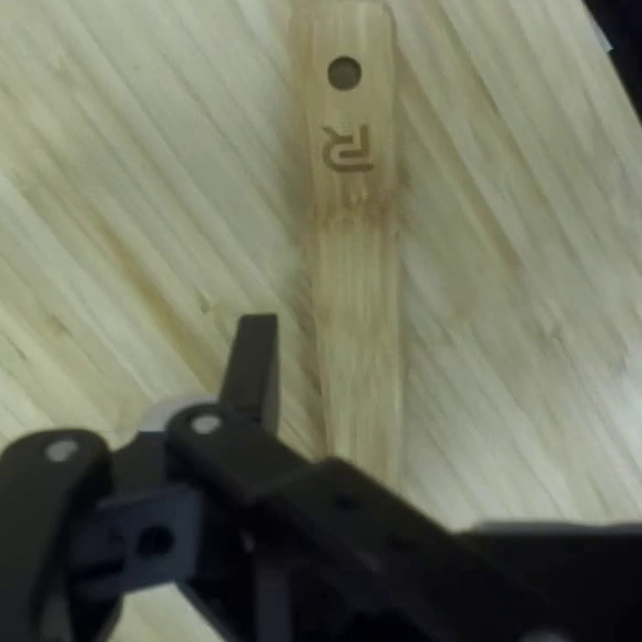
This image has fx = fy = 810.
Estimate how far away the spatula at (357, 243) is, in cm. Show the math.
True size ≈ 2.4 cm
Edges: (306, 247), (400, 240)
Size in the image = √((400 - 306)² + (247 - 240)²) = 94 px
Depth = focal length · true size / size in the image = 810 · 2.4 / 94 = 20.7 cm
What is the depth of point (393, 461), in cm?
23.1
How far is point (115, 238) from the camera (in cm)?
21.3
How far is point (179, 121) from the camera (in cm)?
20.0
